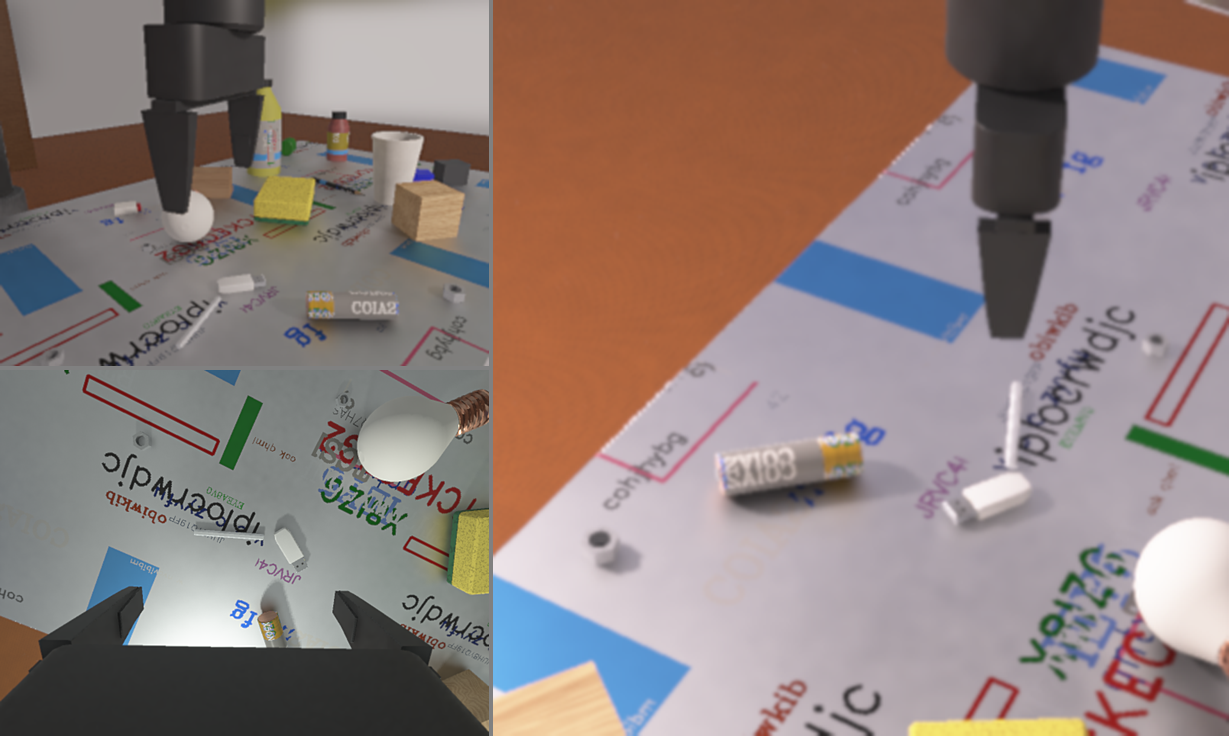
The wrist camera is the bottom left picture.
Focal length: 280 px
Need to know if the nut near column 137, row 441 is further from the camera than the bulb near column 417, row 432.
Yep
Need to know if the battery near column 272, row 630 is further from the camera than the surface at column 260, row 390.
Yep
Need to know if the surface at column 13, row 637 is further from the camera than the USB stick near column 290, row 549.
Yep
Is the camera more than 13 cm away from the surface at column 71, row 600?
Yep
